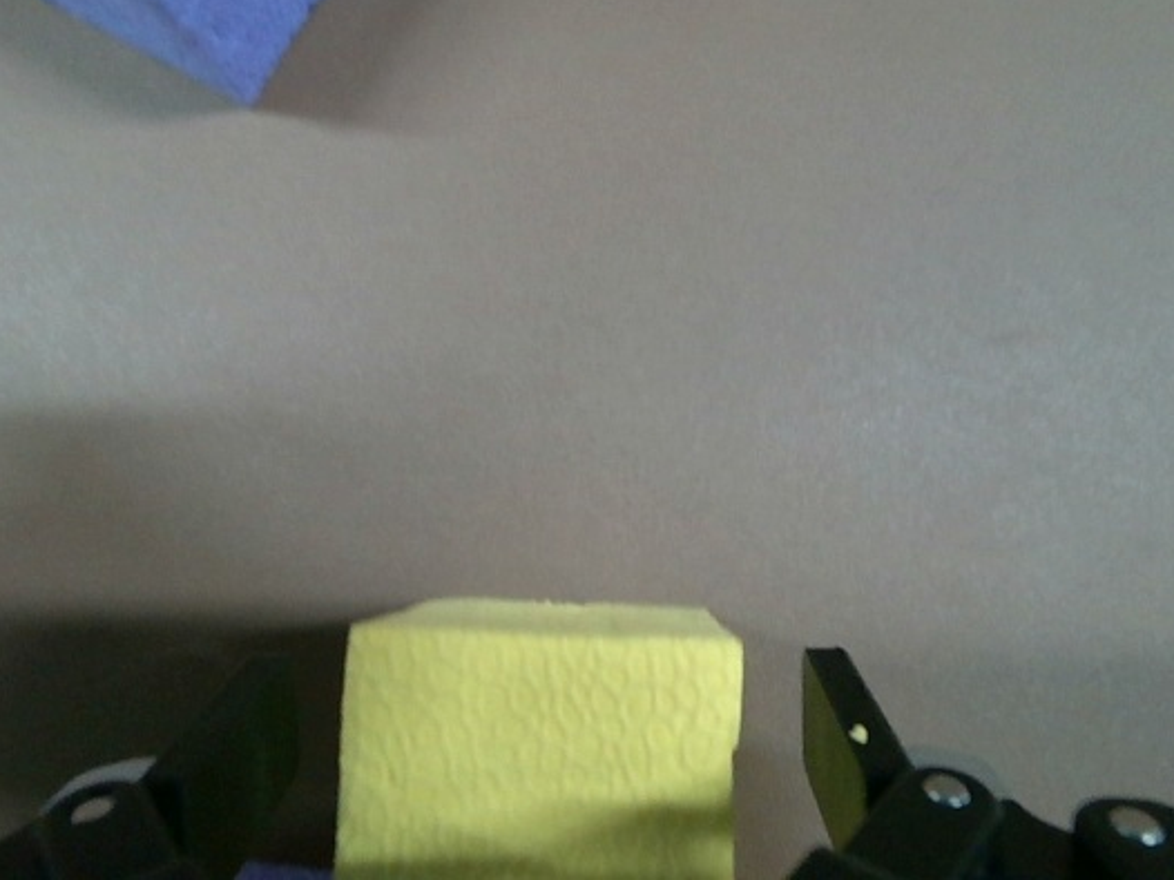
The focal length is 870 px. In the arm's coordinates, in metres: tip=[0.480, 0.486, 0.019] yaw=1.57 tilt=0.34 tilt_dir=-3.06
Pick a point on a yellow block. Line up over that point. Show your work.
Yellow block: pixel (525, 740)
Spot straight below the gripper: (551, 661)
Offset right in the image ≈ -0.001 m
Offset up in the image ≈ -0.007 m
Image right, in the arm's axes = (cos(yaw), sin(yaw)) = (cos(1.57), sin(1.57)) = (0.001, 1.000)
Image up, in the arm's axes = (-sin(yaw), cos(yaw)) = (-1.000, 0.001)
Move = offset right · image right + offset up · image up = -0.001 · (0.001, 1.000) + (-0.007) · (-1.000, 0.001) = (0.007, -0.001) m
Goal = tip + move = (0.480, 0.486) + (0.007, -0.001) = (0.487, 0.485) m
Distance to move = √(0.007² + (-0.001)²) = 0.007 m
Lined up to begin with (within 0.02 m)? 0.007 < 0.02, so yes
